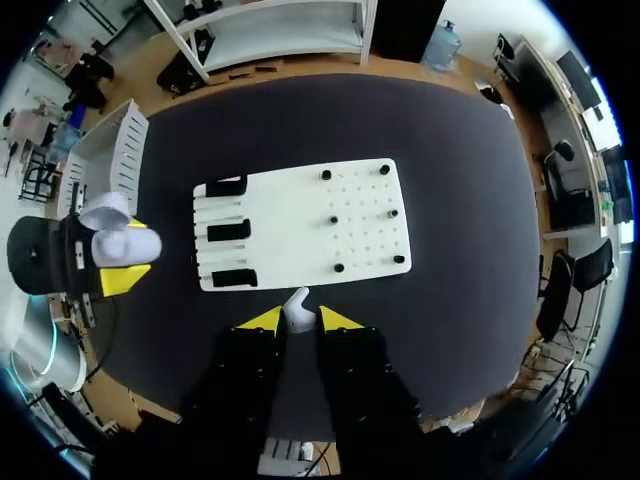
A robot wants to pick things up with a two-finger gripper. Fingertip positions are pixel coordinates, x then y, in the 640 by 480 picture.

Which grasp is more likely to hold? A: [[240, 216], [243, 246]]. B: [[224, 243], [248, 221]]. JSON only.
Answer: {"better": "A", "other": "too_narrow"}

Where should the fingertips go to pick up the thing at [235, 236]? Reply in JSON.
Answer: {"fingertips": [[232, 217], [235, 248]]}

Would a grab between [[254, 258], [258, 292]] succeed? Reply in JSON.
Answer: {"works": true}

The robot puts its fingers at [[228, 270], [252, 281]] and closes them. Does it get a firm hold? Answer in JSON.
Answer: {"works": false, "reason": "too_narrow"}

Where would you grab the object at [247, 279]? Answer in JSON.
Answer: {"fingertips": [[237, 260], [242, 292]]}

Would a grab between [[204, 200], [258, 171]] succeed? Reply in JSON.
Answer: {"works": true}

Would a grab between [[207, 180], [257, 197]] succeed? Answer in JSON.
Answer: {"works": true}

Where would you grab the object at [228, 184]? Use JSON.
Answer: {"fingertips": [[231, 204], [232, 176]]}

